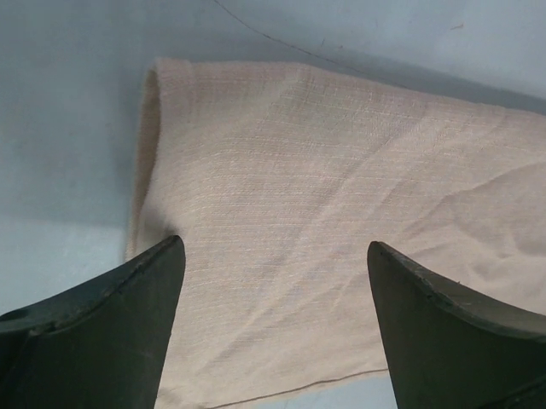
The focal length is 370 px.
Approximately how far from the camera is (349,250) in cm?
20.3

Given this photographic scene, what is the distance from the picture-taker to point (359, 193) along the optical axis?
0.179 metres

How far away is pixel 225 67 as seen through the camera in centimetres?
11.9

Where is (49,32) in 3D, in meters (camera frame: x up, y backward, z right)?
(0.047, -0.101, -0.061)

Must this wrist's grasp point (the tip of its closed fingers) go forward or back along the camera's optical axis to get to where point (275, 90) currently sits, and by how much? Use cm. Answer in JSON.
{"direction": "back", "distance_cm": 1.8}

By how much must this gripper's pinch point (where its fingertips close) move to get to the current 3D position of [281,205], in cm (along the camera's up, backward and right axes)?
(1.8, -1.7, 0.3)

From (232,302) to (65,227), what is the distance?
0.093m

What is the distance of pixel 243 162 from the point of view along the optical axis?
0.146 meters

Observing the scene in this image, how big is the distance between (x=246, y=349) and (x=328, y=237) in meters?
0.095

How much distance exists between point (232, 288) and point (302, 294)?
0.046 meters

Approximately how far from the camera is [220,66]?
0.387ft

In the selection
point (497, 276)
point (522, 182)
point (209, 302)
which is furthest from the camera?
point (497, 276)

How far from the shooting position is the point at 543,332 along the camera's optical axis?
2.13 inches

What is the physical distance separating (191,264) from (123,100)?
0.265ft

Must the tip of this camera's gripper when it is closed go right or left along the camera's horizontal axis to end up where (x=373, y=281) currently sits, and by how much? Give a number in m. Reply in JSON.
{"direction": "right", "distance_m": 0.038}

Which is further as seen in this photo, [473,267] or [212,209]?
[473,267]

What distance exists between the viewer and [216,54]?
119mm

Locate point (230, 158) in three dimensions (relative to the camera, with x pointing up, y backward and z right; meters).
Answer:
(0.018, -0.143, -0.016)

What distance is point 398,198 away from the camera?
0.190 metres

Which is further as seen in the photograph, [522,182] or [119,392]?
[522,182]

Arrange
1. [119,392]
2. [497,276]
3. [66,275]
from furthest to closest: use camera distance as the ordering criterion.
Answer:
[497,276], [66,275], [119,392]

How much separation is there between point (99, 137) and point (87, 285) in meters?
0.051

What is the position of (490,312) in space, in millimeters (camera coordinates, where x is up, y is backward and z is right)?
(-23, -76, 46)

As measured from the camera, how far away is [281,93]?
5.26 inches

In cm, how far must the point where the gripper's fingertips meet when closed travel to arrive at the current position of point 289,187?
3.0

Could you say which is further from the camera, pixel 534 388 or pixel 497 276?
pixel 497 276

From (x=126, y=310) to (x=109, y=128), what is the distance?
61 mm
